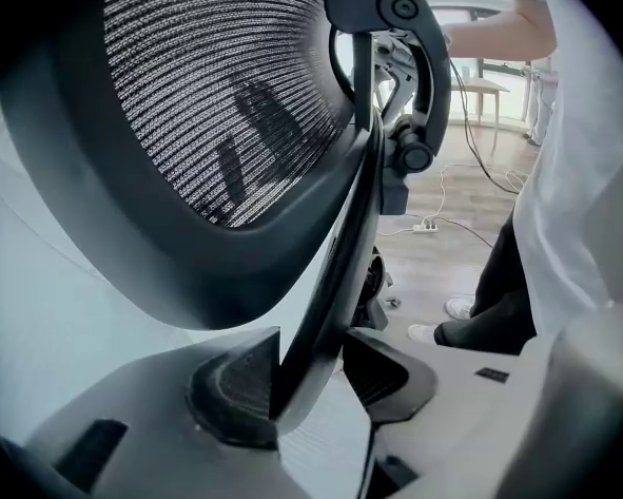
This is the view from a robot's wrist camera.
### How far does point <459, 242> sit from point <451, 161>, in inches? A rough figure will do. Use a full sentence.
distance from point <451, 161> to point <459, 242> is roughly 43 in

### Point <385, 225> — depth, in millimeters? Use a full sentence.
The estimated depth of point <385, 225> from the camera is 1311 mm.

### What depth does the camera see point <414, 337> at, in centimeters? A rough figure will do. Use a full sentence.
Along the camera's viewing axis, point <414, 337> is 79 cm out.

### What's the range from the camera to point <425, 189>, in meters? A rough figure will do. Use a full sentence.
The range from the camera to point <425, 189> is 1.29 m.

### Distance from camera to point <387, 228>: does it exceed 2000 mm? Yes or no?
no

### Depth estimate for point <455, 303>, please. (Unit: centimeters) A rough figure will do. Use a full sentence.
Point <455, 303> has a depth from the camera of 75 cm.

